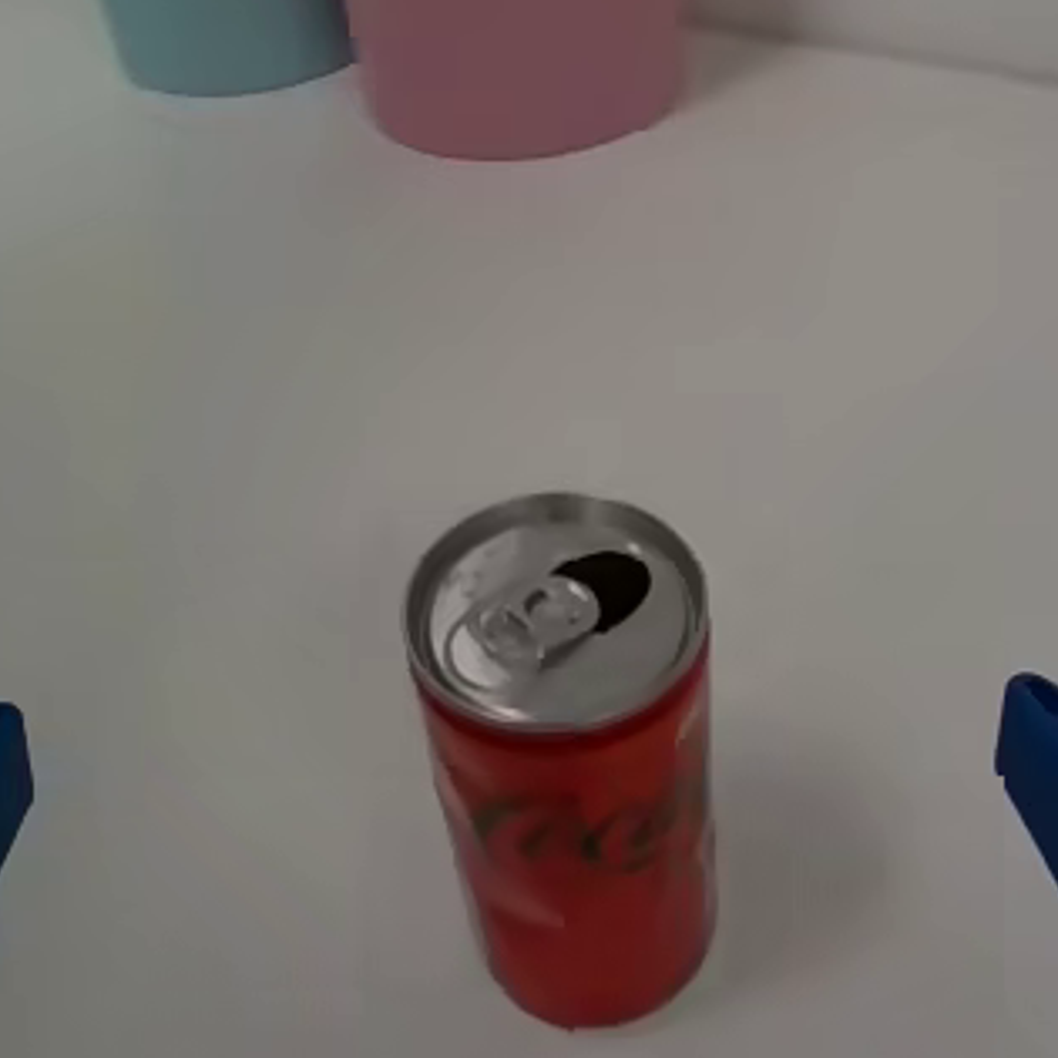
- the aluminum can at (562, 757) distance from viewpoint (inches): 8
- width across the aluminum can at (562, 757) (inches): 2
